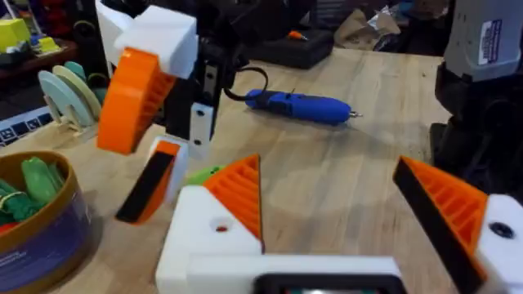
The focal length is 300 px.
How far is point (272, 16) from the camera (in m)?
0.253
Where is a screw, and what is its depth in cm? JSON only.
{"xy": [502, 229], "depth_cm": 11.2}
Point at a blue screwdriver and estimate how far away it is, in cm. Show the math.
Pixel: (320, 109)
Opposite edges: (302, 119), (306, 95)
Apparent size = √((306 - 302)² + (119 - 95)²) = 24 px
Physical size ≈ 4.5 cm
Distance = focal length · physical size / apparent size = 300 · 4.5 / 24 = 56.2 cm
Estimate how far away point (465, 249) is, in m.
0.110
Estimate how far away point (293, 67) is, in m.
0.790
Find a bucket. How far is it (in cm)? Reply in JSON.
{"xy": [44, 245], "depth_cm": 27.8}
